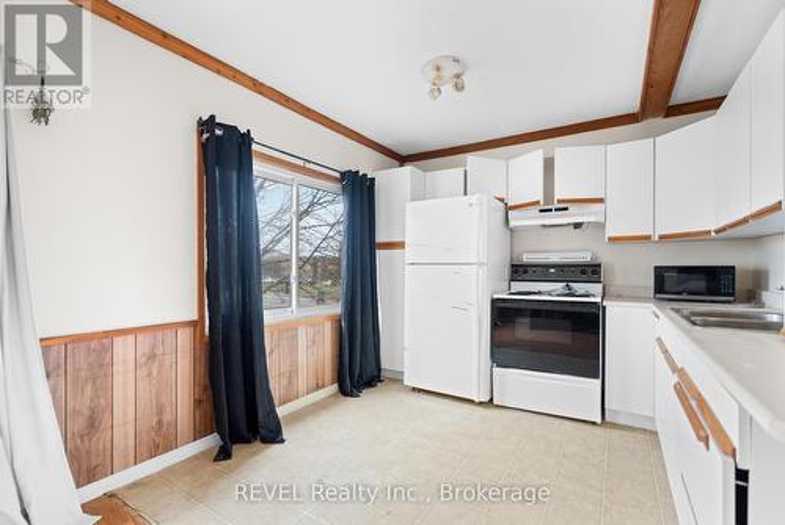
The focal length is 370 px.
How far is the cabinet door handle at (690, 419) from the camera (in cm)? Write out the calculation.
Opposite edges: (675, 383), (707, 448)
Physical size ≈ 23.9 cm
Apparent size = √((707 − 675)² + (448 − 383)²) = 72 px
Depth = focal length × physical size / apparent size = 370 × 23.9 / 72 = 122.8 cm
